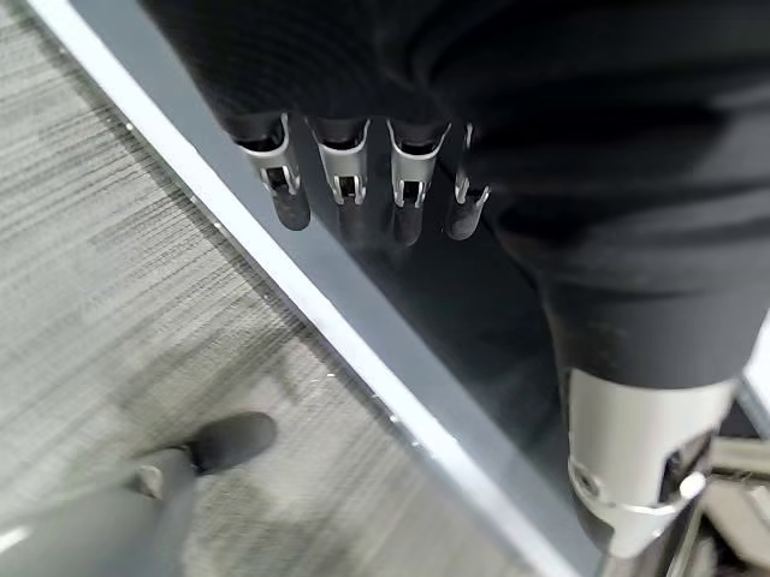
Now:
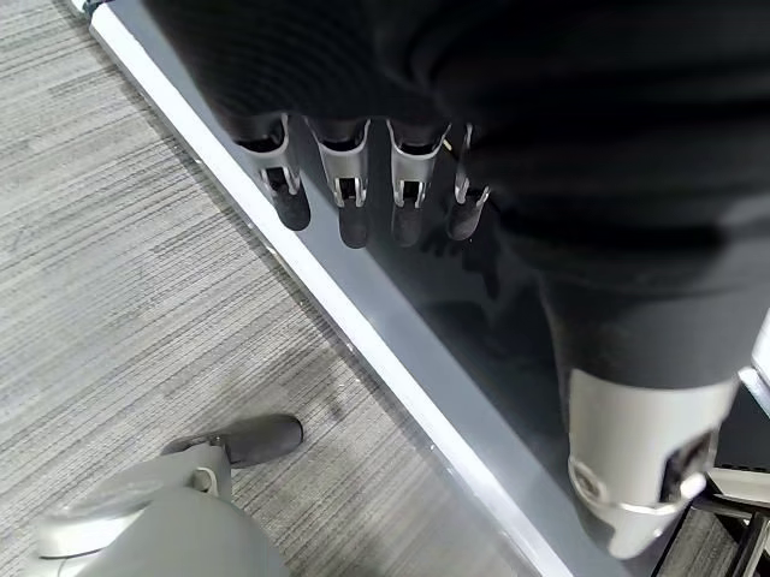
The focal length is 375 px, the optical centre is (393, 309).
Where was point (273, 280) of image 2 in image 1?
[233, 272]
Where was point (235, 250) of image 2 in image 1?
[186, 240]
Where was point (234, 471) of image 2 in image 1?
[204, 479]
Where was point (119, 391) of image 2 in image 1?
[64, 403]
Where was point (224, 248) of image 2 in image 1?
[174, 237]
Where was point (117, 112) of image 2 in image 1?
[34, 79]
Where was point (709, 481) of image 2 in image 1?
hidden
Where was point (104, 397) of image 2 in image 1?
[46, 411]
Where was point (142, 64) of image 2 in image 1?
[65, 24]
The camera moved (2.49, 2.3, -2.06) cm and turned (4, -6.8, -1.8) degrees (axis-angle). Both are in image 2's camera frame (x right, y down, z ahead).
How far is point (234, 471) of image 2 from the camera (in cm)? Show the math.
Same point in image 1: (204, 479)
Lens distortion: small
With the camera's turn undone = (204, 479) rotated by (-4, 6.8, 1.8) degrees = (246, 496)
Disparity in y = 496 − 471 = 25 px
Pixels from centre = 496 − 309 = 187 px
Depth = (focal length × move down − pixels from centre × move ahead) / disparity = (375 × 2.3 − 187 × (-2.06)) / 25 = (862.5 − (-385.22)) / 25 = 1247.72 / 25 = 49.9 cm
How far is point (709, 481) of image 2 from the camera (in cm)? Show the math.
Same point in image 1: hidden, so can't triangulate
Depth by eye ≈ 61.8 cm
